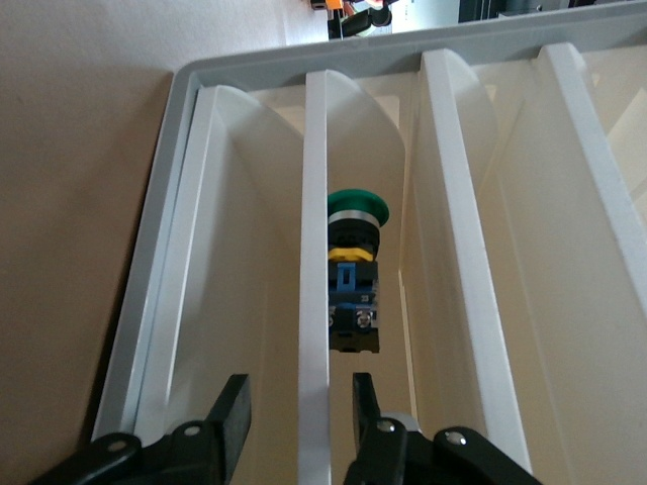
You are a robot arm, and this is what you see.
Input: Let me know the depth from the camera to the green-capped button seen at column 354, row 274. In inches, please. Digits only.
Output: 7.1
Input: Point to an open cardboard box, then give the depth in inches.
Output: Can't see any open cardboard box.
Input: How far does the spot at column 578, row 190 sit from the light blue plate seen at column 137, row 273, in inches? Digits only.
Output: Not visible.
